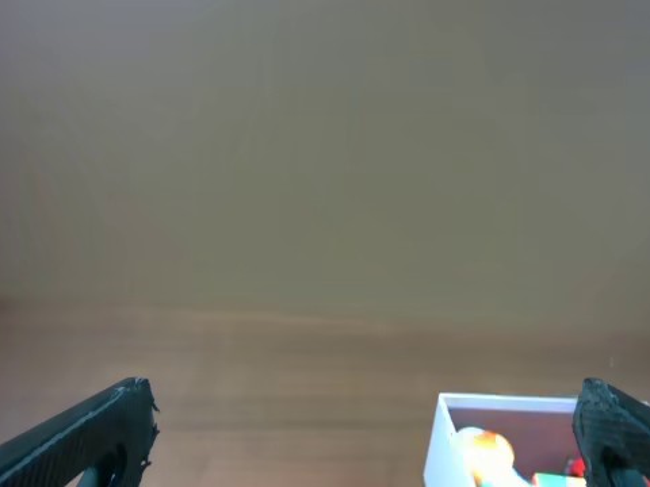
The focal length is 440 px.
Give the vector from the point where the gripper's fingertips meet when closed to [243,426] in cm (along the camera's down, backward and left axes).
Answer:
(14.8, -34.8, 8.8)

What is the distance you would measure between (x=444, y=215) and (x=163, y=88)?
406 millimetres

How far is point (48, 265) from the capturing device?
650 millimetres

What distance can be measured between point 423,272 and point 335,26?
355mm

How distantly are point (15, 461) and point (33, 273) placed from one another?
2.276 ft

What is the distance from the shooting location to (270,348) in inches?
22.97

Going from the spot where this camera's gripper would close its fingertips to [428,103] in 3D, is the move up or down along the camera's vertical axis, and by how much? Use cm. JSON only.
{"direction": "up", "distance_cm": 21.8}

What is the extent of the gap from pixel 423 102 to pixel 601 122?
25.3cm

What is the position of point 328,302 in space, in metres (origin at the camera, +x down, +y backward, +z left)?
(0.089, -0.665, -0.007)

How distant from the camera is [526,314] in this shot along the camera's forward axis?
2.198 ft

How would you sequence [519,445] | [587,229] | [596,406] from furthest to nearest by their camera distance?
1. [587,229]
2. [519,445]
3. [596,406]

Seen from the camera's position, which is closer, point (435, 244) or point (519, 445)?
point (519, 445)

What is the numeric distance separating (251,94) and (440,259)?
0.347 m

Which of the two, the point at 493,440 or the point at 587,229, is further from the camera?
the point at 587,229

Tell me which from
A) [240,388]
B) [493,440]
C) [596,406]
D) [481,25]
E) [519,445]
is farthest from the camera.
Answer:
[481,25]

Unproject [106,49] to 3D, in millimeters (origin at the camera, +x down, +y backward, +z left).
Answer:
(-234, -553, 262)

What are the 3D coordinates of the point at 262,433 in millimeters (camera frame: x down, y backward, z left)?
(186, -436, 61)

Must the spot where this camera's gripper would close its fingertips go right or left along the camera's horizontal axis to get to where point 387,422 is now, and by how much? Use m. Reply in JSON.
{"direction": "right", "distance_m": 0.059}

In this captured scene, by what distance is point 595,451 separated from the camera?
0.082m

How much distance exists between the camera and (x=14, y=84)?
570 mm

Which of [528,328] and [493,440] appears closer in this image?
[493,440]

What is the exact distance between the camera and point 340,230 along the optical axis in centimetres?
62.8

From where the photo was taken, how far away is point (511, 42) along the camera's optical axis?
1.766 ft

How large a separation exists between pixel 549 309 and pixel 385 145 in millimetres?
371

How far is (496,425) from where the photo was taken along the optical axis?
366 mm

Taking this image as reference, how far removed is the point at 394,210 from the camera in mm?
616

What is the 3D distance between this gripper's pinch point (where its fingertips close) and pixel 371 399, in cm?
42.4
